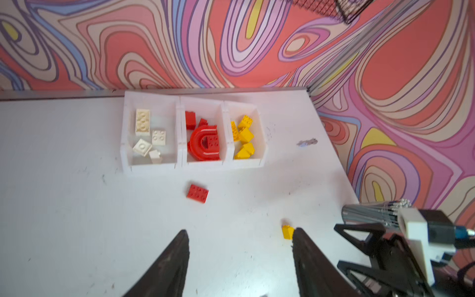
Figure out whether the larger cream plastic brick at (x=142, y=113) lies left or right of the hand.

left

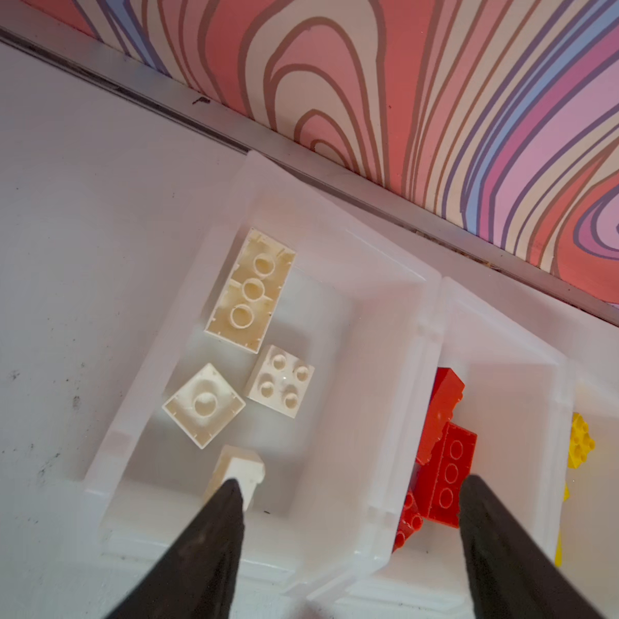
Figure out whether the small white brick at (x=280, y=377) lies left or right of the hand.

left

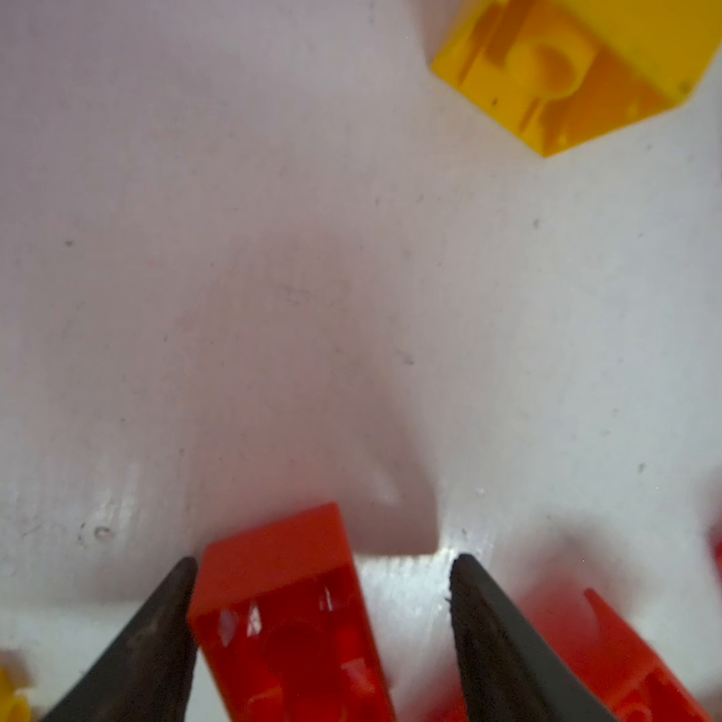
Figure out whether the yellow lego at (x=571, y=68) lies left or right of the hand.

right

